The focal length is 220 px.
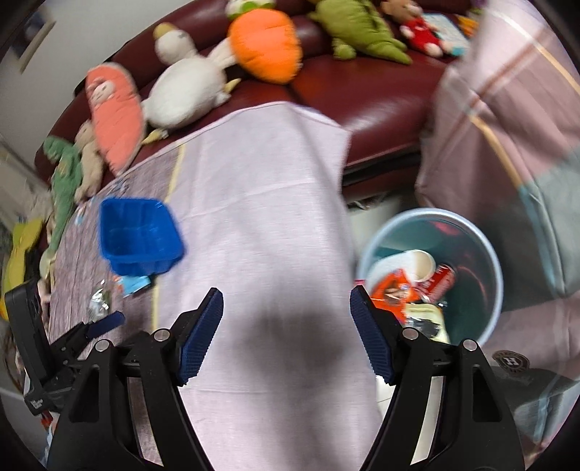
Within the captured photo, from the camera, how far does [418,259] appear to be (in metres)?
0.372

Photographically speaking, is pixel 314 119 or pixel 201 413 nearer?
pixel 201 413

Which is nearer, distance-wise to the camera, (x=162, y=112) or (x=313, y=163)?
(x=313, y=163)

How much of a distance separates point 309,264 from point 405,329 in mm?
174

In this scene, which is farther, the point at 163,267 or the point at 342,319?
the point at 163,267

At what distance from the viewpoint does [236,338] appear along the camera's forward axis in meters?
0.229

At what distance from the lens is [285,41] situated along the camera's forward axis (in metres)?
0.550

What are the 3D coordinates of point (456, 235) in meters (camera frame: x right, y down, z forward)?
(0.279, 0.003, 0.290)

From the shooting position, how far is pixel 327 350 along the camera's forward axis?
200 mm

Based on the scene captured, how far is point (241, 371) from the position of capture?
209 millimetres

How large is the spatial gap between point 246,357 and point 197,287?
0.372 ft

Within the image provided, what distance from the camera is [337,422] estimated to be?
6.31 inches

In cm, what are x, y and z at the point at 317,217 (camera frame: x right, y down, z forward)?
(3.7, -2.0, 27.3)

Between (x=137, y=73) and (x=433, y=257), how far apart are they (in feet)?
4.040

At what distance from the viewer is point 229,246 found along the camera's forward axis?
11.24 inches

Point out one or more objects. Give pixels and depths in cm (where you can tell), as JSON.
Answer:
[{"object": "paper cup", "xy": [422, 265], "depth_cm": 36.3}, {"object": "dark red sofa", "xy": [381, 105], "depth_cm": 44.9}, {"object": "orange carrot", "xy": [266, 44], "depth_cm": 54.6}, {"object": "round bin", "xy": [497, 283]}, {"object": "orange packet", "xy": [393, 290], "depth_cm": 32.8}, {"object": "striped blanket", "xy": [508, 127]}]

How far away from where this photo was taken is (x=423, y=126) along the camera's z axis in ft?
1.412

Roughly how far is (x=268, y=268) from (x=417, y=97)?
55.0cm
